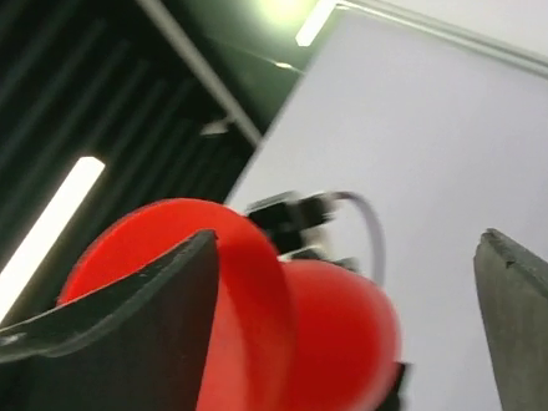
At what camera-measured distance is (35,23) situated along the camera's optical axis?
182.6cm

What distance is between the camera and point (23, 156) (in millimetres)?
2026

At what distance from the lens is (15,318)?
7.633 feet

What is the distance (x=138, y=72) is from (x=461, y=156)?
1.653 m

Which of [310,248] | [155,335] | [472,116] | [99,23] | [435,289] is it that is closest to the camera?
[155,335]

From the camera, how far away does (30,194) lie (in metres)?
2.122

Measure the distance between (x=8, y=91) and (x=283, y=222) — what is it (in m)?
1.722

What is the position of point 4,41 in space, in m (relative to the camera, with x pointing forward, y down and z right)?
(1.779, -0.512, -0.825)

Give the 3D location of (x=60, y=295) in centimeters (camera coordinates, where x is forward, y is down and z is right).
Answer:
(247.3, 38.1, -89.4)

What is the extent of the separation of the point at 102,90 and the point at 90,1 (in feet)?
1.127

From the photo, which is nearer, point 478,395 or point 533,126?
point 478,395

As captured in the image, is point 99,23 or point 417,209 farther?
point 99,23

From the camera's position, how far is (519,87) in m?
0.959

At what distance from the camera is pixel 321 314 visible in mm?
239

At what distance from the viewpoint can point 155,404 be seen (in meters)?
0.106

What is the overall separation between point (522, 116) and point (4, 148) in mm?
1695

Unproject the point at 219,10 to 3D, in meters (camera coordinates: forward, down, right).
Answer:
(2.078, -0.748, -0.200)

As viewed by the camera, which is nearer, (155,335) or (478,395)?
(155,335)

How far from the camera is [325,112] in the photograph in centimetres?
106.6

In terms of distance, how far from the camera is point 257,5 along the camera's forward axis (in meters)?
2.139

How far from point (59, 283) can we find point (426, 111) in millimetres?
1923

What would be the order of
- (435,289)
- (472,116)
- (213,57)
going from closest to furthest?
(435,289) < (472,116) < (213,57)

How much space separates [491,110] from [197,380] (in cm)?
96.3
